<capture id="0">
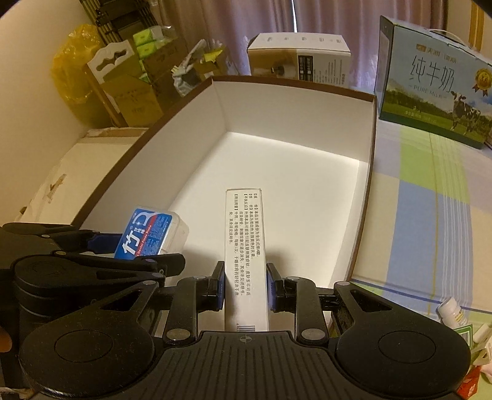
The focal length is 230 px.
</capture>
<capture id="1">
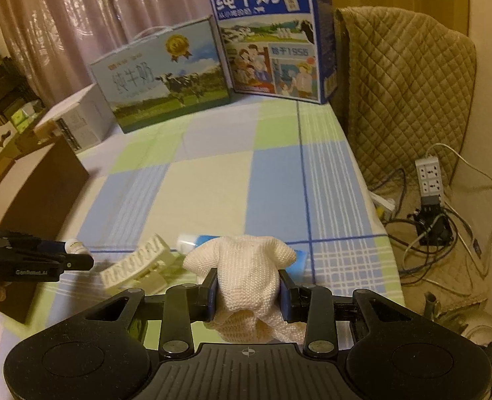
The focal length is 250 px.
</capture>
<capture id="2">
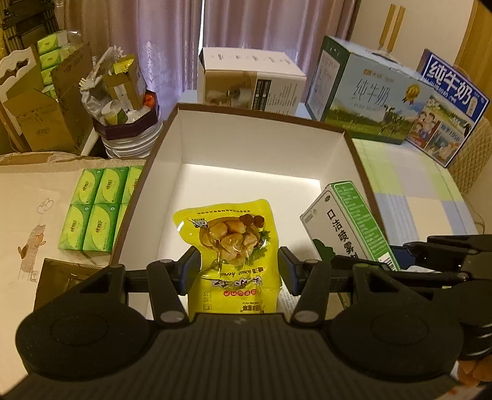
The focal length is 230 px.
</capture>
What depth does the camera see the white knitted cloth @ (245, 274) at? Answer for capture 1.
~11.3 cm
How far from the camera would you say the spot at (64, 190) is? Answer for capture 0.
~83.7 cm
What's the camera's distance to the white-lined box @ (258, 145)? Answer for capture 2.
~31.9 cm
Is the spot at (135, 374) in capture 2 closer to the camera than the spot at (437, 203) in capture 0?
Yep
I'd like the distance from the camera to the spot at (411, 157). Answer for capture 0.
~28.8 cm
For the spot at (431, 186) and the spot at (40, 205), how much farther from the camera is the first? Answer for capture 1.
~21.5 cm
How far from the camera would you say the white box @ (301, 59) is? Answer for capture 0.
~29.8 cm
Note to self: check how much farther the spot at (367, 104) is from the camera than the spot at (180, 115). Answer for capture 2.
~11.0 cm
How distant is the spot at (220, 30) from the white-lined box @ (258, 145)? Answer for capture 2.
~104.0 cm
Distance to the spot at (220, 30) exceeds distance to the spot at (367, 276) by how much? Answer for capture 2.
~89.9 cm
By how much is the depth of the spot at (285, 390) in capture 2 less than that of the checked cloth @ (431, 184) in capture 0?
22.0 cm
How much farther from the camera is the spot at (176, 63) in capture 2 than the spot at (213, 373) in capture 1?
107.4 cm
